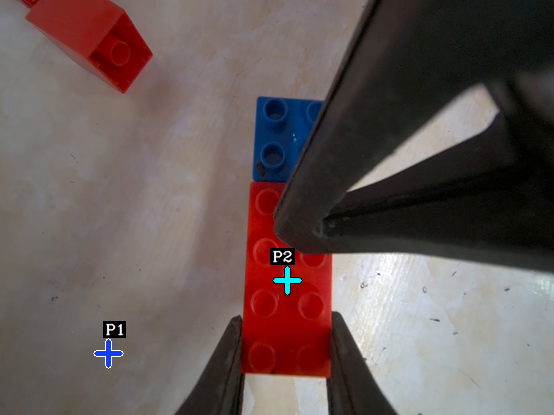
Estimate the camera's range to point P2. Somewhere near 0.083 metres.
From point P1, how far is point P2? Best guess: 0.120 metres.
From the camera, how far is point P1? Depth: 0.133 metres.
